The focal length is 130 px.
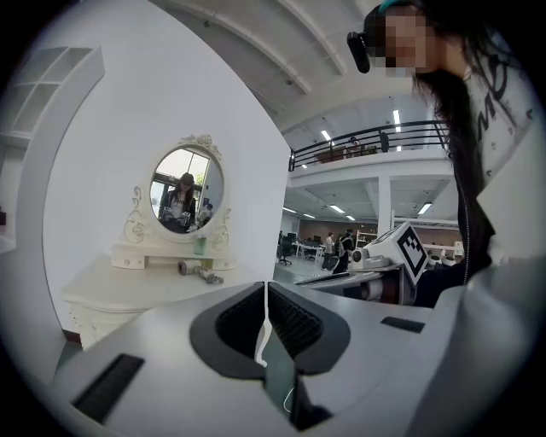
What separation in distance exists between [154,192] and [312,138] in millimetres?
5885

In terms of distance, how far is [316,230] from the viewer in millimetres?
5293

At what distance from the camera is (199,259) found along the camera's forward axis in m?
0.66

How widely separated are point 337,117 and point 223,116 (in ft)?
15.54

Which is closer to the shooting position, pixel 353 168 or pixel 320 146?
pixel 353 168

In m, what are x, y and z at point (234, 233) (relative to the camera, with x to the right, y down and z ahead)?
(-0.271, 0.115, 0.917)

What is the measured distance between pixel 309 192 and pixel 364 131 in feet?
7.82

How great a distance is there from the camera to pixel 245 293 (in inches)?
3.48

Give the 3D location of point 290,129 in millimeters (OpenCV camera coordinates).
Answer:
(698, -3201, 4081)

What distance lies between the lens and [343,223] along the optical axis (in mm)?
4736

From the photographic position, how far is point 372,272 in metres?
0.13

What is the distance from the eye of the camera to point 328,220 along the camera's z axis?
5.14m

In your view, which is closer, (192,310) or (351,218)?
(192,310)

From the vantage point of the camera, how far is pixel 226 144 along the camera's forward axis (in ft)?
2.69

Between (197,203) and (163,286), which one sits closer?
(163,286)

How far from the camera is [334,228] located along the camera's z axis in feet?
16.12

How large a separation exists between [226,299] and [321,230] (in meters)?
5.54

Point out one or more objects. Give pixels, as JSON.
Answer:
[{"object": "oval mirror", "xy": [186, 189]}]
